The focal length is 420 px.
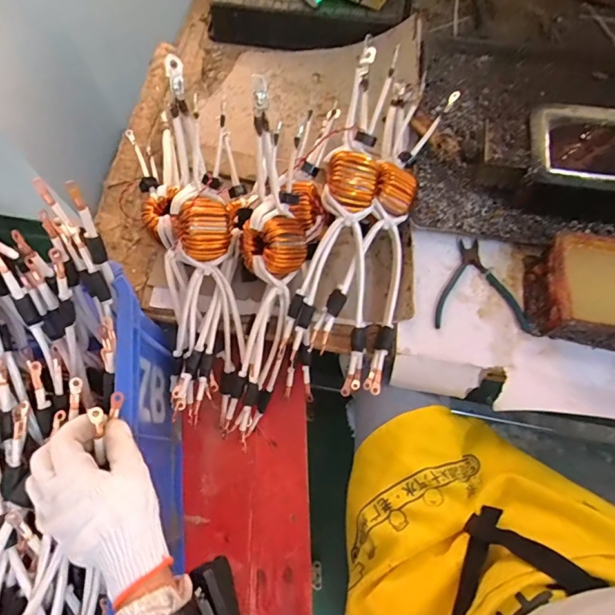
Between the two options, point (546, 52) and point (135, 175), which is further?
point (546, 52)

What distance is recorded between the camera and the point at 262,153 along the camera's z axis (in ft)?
1.75

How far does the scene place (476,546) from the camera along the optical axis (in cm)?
44.5

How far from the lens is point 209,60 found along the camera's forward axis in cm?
78.5

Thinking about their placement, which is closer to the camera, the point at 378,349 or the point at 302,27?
the point at 378,349

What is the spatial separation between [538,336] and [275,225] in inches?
15.05

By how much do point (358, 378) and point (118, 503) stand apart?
0.34m

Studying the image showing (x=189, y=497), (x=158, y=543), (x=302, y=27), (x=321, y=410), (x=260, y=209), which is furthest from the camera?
(x=321, y=410)

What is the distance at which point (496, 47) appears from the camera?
729 millimetres

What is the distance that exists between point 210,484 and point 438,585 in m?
0.31

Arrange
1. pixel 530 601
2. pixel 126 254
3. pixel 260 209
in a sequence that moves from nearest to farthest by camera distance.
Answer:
pixel 530 601
pixel 260 209
pixel 126 254

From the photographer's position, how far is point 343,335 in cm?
60.2

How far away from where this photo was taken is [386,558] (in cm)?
47.8

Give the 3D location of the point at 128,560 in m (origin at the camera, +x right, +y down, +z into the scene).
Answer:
(-0.140, 0.197, 0.324)

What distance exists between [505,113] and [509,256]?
0.28 meters

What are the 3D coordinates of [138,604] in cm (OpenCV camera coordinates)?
(-12.6, 22.2, 31.1)

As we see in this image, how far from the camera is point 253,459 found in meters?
0.58

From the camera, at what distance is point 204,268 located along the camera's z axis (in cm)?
54.4

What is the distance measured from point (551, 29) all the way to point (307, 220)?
2.044 feet

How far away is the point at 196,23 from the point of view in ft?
2.68

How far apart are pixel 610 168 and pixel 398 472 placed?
0.54 metres

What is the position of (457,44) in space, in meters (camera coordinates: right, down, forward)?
(0.283, -0.496, 0.784)
